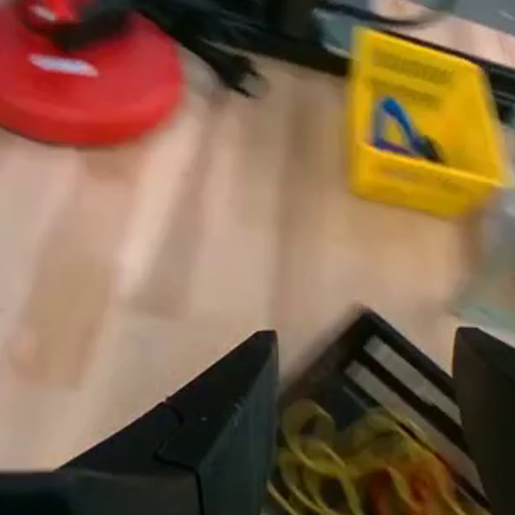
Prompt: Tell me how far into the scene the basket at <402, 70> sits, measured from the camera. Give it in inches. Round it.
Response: 19 in

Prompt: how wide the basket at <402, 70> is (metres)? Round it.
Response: 0.12 m

